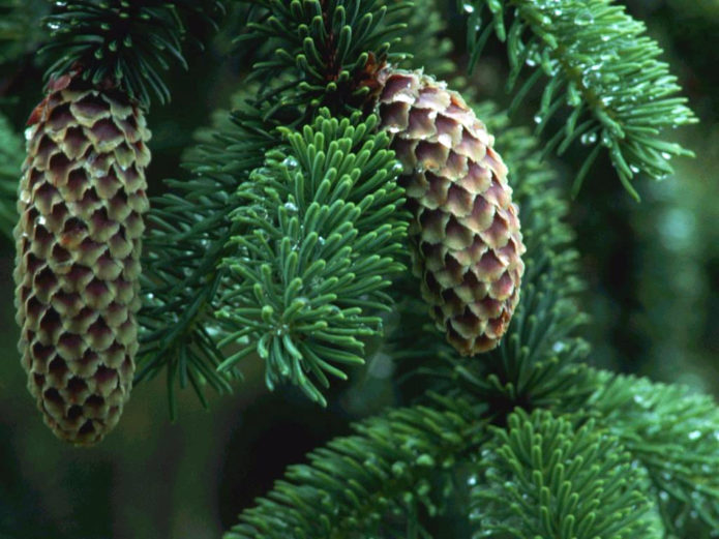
In the real world, how wide is the pine cone at column 80, row 257? Use millimeters.
31
how long is the pine cone at column 80, row 257
Use millimeters.
93
Find the depth of the pine cone at column 80, row 257. Use millimeters.
331
